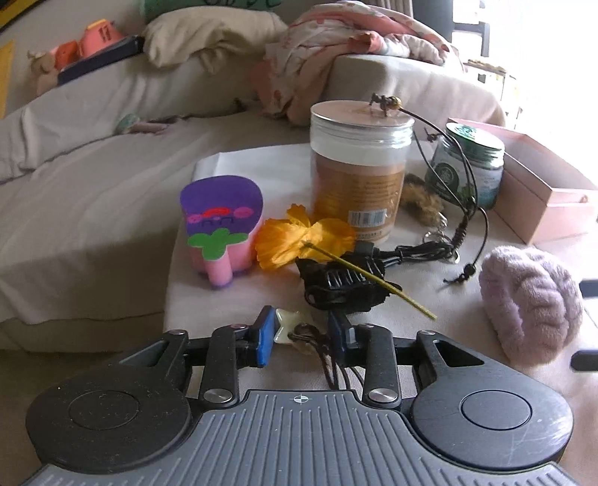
Question: What's the z-distance of point (504, 136) from the camera? (in cm)
Answer: 34.5 cm

Question: Could you check which is nearer to the camera, point (413, 104) or point (242, 194)?
Answer: point (242, 194)

Question: Distance, point (504, 136) to point (414, 87)? (in cm)
Answer: 17.6 cm

Question: What depth does the camera see point (414, 87) at? (in cm)
Answer: 34.5 cm

Question: how far is it point (413, 104) to point (374, 307)
(in cm)
Answer: 33.7 cm

